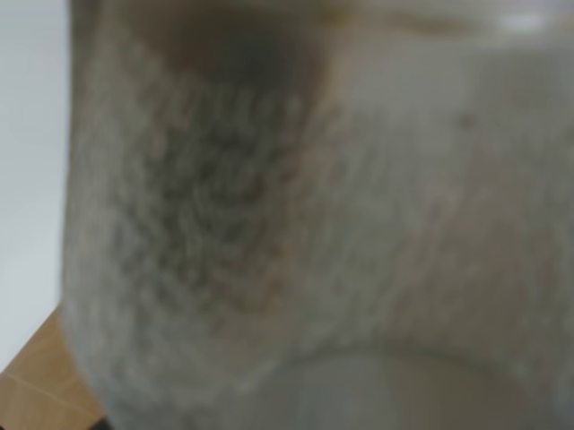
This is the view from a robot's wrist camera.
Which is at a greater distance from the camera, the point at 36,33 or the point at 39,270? The point at 39,270.
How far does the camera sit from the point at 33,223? 257 millimeters.
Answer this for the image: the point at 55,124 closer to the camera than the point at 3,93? No.
